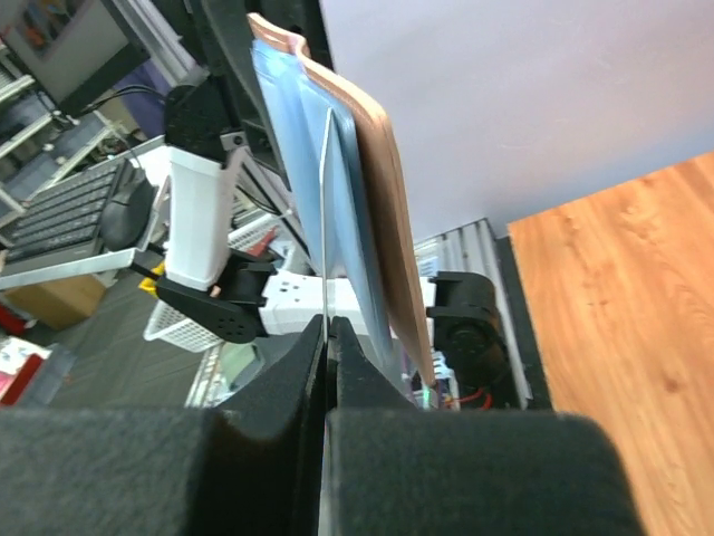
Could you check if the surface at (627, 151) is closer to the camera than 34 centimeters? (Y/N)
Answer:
N
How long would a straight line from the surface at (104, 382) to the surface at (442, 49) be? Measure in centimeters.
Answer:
about 294.0 centimeters
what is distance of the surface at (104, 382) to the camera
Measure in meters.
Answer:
about 2.874 meters
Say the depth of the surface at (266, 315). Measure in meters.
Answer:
about 0.535 meters
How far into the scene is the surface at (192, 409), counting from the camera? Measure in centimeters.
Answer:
about 3.5 centimeters
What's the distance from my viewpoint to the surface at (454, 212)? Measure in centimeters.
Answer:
about 81.0 centimeters
